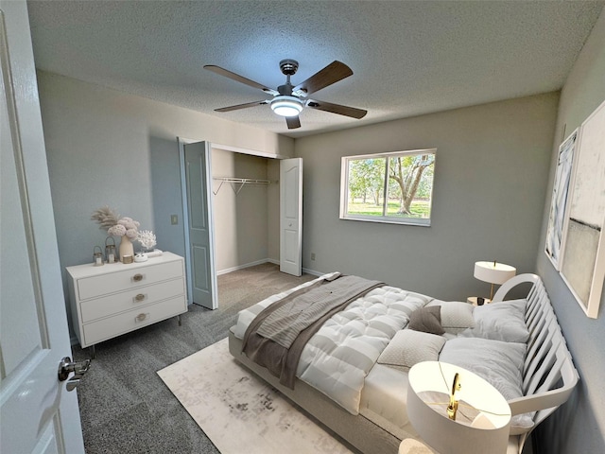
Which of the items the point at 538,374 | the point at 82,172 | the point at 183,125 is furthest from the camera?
the point at 183,125

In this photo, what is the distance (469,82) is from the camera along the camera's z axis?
224 centimetres

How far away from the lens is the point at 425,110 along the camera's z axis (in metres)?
2.98

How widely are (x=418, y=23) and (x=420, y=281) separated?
2817 millimetres

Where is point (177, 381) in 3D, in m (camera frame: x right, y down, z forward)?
(-0.96, 1.19, 1.95)

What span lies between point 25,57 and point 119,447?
6.23ft

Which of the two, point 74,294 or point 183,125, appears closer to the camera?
point 74,294

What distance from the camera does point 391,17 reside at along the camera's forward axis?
56.9 inches

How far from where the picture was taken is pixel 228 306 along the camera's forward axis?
322 cm

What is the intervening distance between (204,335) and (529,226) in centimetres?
352

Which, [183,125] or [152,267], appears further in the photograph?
[183,125]

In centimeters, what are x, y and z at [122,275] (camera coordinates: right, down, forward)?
(-162, 44, 228)

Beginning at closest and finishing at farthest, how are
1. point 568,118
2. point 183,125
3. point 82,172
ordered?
1. point 568,118
2. point 82,172
3. point 183,125

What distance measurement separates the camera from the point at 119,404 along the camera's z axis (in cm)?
174

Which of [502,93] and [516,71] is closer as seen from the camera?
[516,71]

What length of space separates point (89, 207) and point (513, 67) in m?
3.86

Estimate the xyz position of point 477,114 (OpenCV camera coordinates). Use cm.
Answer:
(193, -123, 279)

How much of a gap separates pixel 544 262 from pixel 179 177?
3768mm

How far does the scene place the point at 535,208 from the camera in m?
2.58

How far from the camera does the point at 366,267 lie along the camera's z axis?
12.6 feet

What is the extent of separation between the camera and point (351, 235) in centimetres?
395

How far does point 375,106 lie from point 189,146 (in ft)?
7.25

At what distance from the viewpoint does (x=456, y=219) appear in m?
3.04
